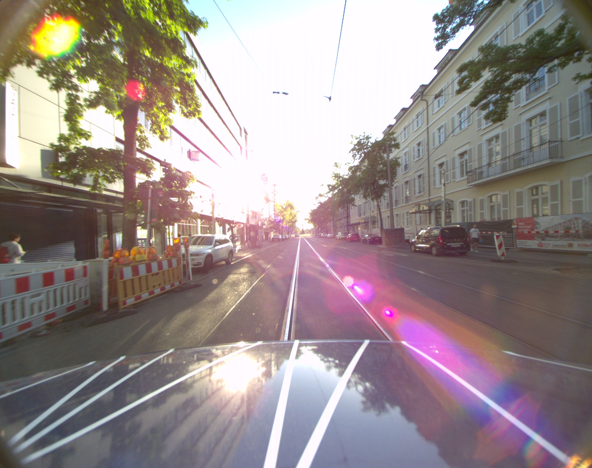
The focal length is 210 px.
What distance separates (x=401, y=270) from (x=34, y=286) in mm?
10220

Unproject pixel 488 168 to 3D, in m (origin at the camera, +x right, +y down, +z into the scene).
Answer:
(13.96, -4.97, 15.17)

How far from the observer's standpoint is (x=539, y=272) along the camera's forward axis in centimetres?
752

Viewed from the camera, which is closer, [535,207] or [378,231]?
[535,207]

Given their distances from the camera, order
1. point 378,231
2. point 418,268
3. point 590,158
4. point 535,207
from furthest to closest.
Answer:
point 378,231 → point 535,207 → point 590,158 → point 418,268

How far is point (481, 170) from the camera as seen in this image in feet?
51.2

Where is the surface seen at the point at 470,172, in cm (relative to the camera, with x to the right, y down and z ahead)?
(1356, -498, 1628)

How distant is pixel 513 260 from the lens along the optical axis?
10.1m

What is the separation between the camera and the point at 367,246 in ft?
75.7

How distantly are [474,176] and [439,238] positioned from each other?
8.34 metres

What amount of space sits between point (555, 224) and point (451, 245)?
4629 millimetres

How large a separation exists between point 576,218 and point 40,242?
22840 mm

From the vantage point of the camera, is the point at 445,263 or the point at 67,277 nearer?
the point at 67,277

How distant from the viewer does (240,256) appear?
1706 centimetres

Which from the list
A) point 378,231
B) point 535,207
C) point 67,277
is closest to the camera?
point 67,277

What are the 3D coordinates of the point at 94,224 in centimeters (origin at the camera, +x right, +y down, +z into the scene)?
(-932, -54, 956)

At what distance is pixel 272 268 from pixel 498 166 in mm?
17108

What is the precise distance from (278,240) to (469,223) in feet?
105

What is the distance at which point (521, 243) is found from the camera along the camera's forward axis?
1229 cm

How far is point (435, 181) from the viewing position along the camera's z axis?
68.8 ft

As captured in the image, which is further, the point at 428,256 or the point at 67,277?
the point at 428,256

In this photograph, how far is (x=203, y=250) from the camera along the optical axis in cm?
946

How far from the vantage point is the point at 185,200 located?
6.78 metres
